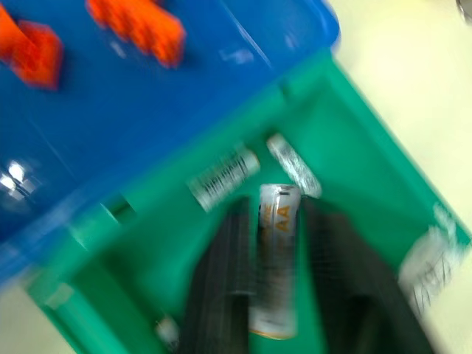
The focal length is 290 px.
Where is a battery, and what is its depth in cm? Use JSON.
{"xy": [275, 259], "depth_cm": 9.4}
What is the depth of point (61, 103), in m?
0.176
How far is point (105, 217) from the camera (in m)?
0.103
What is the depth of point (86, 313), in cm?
11.5
